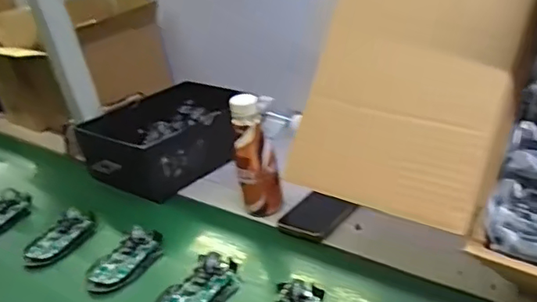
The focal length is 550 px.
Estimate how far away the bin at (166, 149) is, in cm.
91.5
